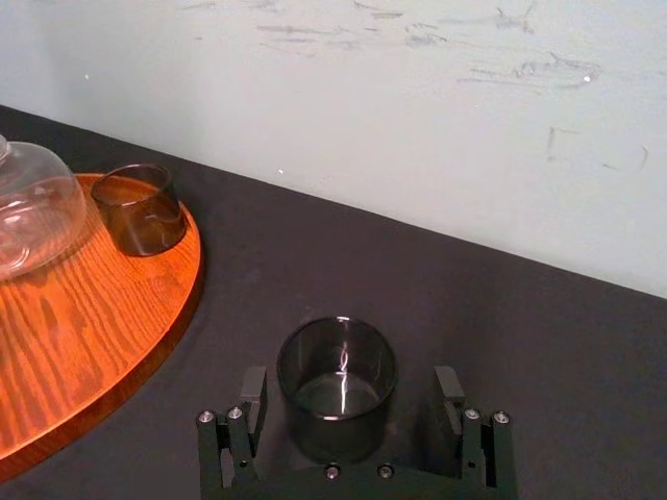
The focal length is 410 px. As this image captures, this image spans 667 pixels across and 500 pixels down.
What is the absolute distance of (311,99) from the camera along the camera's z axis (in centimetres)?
39.3

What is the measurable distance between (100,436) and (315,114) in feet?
1.042

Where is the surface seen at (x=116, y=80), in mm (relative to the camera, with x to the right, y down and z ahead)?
(-274, -219, 506)

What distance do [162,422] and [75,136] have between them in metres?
0.486

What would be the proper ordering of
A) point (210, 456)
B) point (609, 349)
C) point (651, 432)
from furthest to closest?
point (609, 349)
point (651, 432)
point (210, 456)

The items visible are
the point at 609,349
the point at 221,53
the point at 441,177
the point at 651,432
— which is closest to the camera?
the point at 651,432

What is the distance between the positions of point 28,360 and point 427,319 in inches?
11.40

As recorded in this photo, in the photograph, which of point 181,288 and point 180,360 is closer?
point 180,360

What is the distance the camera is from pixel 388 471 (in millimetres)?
127

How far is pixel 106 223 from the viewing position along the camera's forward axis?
35.3cm

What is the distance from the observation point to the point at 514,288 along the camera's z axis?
0.342m

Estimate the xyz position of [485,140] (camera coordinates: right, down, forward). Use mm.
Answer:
(124, -97, 340)

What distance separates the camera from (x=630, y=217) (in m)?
0.324

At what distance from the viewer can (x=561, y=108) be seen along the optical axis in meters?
0.302

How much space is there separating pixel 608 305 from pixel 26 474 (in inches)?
16.31

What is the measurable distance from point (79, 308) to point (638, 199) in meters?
0.445

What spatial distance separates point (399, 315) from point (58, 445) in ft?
0.779

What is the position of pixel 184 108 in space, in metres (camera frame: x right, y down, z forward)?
(-0.177, -0.173, 0.479)

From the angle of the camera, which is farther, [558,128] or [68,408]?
[558,128]

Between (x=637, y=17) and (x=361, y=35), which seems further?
(x=361, y=35)

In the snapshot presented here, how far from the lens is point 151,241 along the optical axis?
360 mm

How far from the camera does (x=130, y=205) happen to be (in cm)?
33.3

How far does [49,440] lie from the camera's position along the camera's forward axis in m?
0.234
